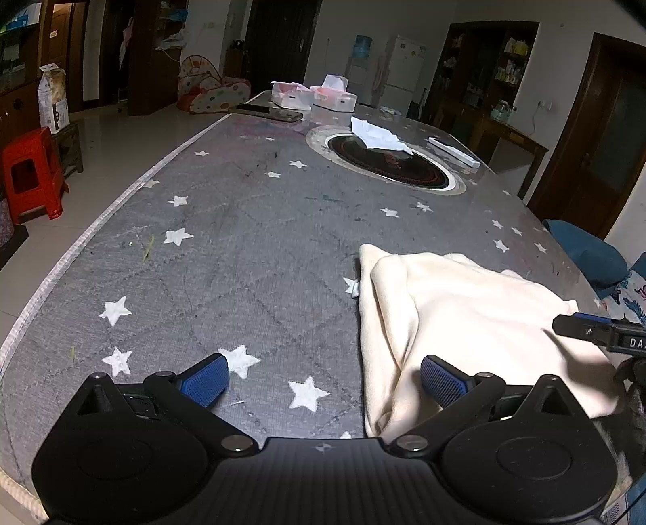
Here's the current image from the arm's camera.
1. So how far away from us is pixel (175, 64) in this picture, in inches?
Its depth is about 108.0 in.
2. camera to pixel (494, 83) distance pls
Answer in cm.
250.6 cm or so.
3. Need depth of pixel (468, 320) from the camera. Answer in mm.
Pixel (468, 320) sits about 194 mm away.
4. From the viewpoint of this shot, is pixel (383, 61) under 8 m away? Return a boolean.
True
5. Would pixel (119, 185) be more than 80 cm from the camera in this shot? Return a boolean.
True
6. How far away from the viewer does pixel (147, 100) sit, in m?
Roughly 2.588 m.
